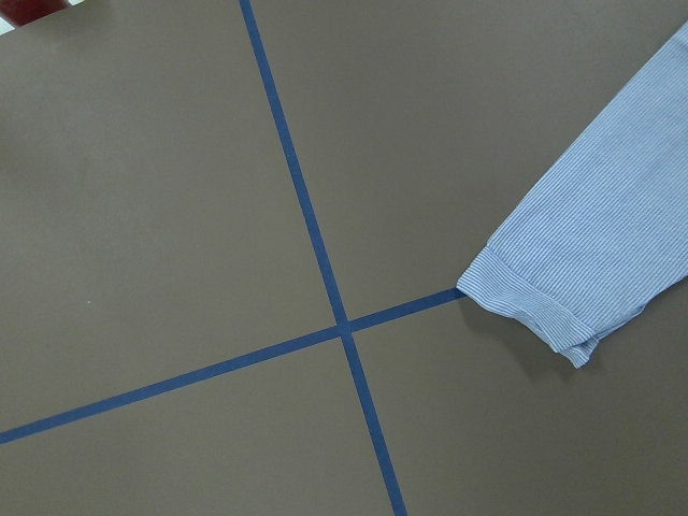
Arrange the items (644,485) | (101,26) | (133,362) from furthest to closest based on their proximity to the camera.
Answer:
1. (101,26)
2. (133,362)
3. (644,485)

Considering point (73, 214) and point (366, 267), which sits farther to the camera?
point (73, 214)

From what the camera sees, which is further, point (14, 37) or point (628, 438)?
point (14, 37)

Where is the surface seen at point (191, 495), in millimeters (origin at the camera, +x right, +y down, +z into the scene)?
(-128, 196, 419)

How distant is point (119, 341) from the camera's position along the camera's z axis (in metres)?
0.446

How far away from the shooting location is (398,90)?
44.9 cm

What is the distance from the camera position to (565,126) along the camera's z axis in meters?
0.426

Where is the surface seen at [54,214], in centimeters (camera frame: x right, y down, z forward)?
(-27.5, -4.4, 47.3)

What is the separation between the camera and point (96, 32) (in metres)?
0.497

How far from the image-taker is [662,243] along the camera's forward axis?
15.75 inches

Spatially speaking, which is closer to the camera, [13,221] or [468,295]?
[468,295]

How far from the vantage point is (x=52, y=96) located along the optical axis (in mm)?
493

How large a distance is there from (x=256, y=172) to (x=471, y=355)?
24.6 cm

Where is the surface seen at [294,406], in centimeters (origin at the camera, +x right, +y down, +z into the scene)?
(-4.2, 12.2, 41.9)

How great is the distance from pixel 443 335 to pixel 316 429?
0.130m

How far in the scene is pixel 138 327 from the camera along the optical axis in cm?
44.6

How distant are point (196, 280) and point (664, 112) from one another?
1.393 feet

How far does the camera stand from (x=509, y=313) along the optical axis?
15.37 inches

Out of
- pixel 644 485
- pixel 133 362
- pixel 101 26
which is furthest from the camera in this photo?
pixel 101 26

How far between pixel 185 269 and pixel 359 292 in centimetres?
15.8

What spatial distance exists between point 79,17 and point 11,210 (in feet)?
0.673

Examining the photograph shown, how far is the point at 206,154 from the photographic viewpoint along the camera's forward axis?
1.518 feet

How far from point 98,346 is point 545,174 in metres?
0.418
